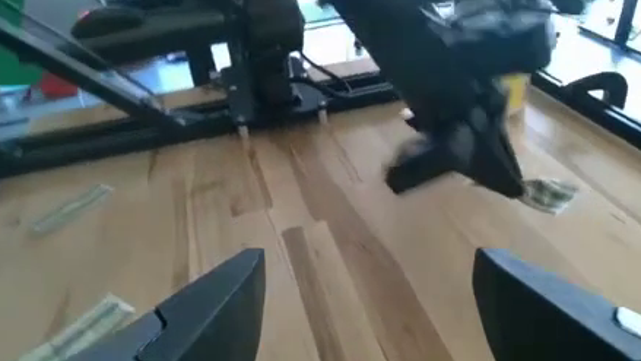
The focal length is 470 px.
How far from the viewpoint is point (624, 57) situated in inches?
112.11

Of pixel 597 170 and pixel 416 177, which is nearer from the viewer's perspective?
pixel 416 177

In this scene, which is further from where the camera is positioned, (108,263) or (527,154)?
(527,154)

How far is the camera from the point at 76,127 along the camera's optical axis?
2.117 ft

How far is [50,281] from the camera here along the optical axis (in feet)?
1.40

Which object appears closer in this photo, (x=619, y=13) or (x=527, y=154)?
(x=527, y=154)

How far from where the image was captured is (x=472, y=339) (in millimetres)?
335

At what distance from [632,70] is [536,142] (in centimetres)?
270.2

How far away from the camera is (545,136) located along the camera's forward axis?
0.55 metres

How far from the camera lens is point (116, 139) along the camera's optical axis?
61.1 centimetres

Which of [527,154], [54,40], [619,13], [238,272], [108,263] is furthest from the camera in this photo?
[619,13]

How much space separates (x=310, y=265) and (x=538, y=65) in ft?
0.78

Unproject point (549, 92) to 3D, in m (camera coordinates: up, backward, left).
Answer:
(0.121, -0.642, -0.316)

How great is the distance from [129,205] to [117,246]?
0.225 ft

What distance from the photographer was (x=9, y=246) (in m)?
0.47

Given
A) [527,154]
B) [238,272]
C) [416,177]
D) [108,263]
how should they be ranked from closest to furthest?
[238,272] < [416,177] < [108,263] < [527,154]

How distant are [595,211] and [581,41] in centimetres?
322.7

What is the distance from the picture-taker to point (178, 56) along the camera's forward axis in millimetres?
897

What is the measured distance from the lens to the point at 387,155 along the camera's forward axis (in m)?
0.55

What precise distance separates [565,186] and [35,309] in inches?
19.84

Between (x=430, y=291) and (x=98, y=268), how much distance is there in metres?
0.30

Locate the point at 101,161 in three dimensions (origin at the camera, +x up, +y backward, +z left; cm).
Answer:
(2.4, -60.1, 27.6)

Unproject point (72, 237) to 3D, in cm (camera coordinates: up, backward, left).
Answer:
(-5.7, -47.6, 24.8)
